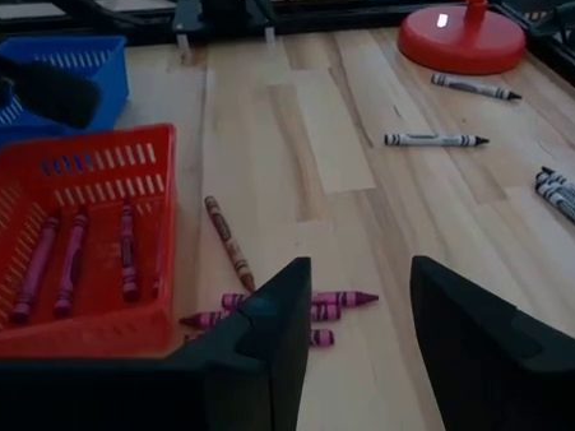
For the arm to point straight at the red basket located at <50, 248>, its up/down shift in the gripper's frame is 68 mm down.
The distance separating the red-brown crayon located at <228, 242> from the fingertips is 187 mm.
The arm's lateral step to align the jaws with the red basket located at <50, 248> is 193 mm to the left.
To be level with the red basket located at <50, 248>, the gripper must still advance 149 mm.
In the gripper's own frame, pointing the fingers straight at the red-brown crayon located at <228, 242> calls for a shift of 75 mm to the left and 68 mm down.
